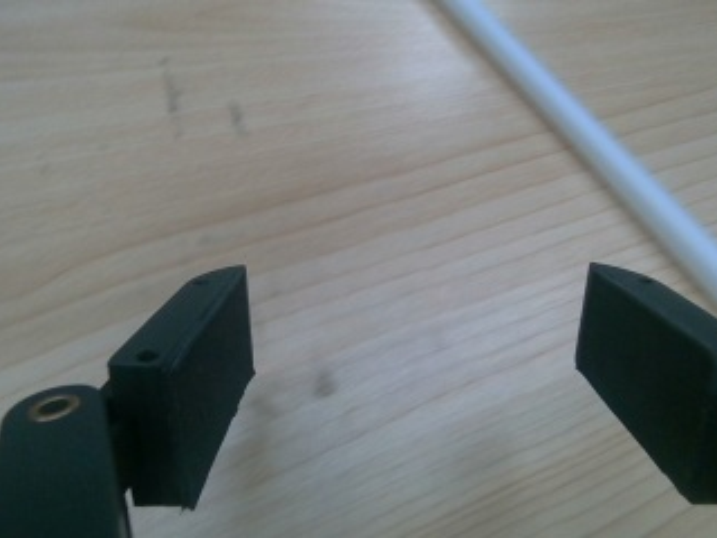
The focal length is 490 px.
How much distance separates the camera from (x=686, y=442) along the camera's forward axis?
7.2cm

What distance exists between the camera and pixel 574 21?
8.80 inches

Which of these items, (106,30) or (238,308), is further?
(106,30)

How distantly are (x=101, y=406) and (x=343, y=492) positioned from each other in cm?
7.3

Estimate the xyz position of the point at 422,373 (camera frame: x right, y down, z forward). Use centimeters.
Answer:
(1.8, 2.9, 13.6)

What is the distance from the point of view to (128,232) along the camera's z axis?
0.149 metres

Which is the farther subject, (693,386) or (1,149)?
(1,149)

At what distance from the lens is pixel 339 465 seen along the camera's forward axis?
123 millimetres

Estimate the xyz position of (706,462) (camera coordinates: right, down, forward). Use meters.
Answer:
(0.051, 0.028, 0.070)

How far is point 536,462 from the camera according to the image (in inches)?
4.98

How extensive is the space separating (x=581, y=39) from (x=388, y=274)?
0.156 m

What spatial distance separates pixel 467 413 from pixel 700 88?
18.4cm

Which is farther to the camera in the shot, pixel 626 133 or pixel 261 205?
pixel 626 133

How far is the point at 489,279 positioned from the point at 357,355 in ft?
0.161

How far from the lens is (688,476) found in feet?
0.234

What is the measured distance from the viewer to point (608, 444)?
13.0 cm

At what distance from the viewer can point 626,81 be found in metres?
0.205
